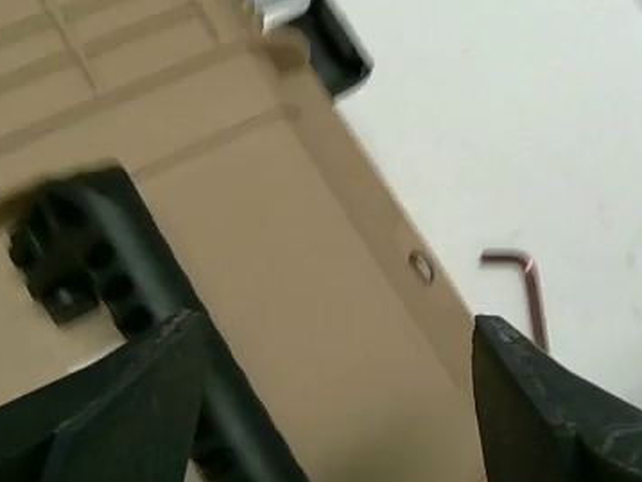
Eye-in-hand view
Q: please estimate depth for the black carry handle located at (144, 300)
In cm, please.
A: Approx. 18.0 centimeters.
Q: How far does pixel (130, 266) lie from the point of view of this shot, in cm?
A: Approx. 18.2 centimeters.
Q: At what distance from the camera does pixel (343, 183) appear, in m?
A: Approx. 0.261 meters.
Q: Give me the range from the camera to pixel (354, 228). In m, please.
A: Approx. 0.246 meters.
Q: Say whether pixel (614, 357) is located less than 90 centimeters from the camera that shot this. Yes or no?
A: Yes.
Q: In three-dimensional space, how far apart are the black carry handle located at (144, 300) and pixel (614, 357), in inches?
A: Approx. 16.4 inches.
